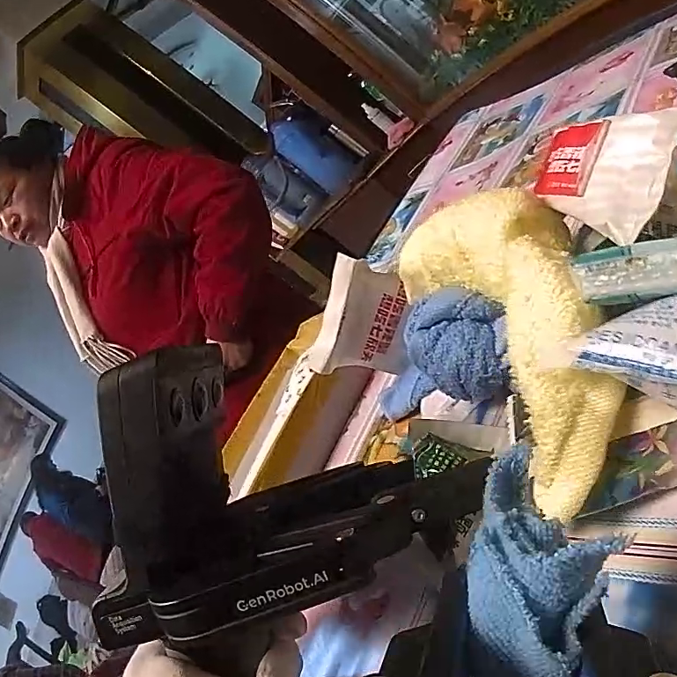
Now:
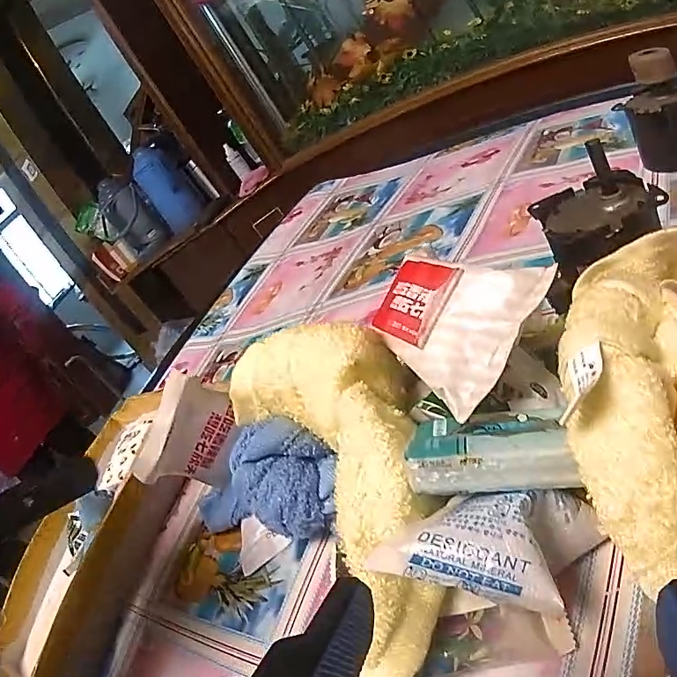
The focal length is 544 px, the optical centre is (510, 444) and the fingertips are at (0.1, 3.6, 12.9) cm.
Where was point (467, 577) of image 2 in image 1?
[636, 367]
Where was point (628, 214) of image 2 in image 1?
out of view
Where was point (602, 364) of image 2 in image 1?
out of view
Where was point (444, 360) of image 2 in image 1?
[603, 198]
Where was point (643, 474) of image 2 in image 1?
out of view
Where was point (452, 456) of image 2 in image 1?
[617, 258]
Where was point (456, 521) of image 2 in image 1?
[624, 318]
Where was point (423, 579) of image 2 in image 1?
[592, 373]
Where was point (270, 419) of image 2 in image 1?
[442, 290]
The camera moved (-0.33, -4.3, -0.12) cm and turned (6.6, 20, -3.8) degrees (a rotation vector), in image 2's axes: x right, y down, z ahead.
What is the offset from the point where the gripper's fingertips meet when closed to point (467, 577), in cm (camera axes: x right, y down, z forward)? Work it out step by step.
Match in image 1: (636, 367)
Lens distortion: small
Corrected for the turn = (636, 367) rotated by (-6.6, -20, 3.8) degrees = (446, 434)
Disparity in y = 434 − 577 = -143 px
Pixels from centre = 434 − 444 = -10 px
Depth = (focal length × move down − pixels from centre × move ahead) ÷ disparity = (544 × (-4.3) − (-10) × (-0.12)) ÷ (-143) = (-2339.2 − 1.2) ÷ (-143) = -2340.4 ÷ (-143) = 16.4 cm
Right of the camera = (x − centre x) × depth ÷ focal length = (467 − 510) × 16.4 ÷ 544 = -1.3 cm
Down from the camera = (y − centre y) × depth ÷ focal length = (577 − 444) × 16.4 ÷ 544 = 4.0 cm
Offset = (right, down, depth) − fingertips = (-1.3, 4.0, 16.4) − (0.1, 3.6, 12.9) = (-1.4, 0.4, 3.5) cm
Would the fingertips close on that exact spot? no
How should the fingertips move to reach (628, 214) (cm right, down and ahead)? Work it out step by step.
Match in image 1: out of view, so can't triangulate
Estimated depth ≈ 23.8 cm
Right of the camera ≈ 5.6 cm
Down from the camera ≈ -11.0 cm
Offset = (right, down, depth) − fingertips = (5.6, -11.0, 23.8) − (0.1, 3.6, 12.9) = (5.5, -14.6, 10.9) cm
Would the fingertips close on that exact spot? no
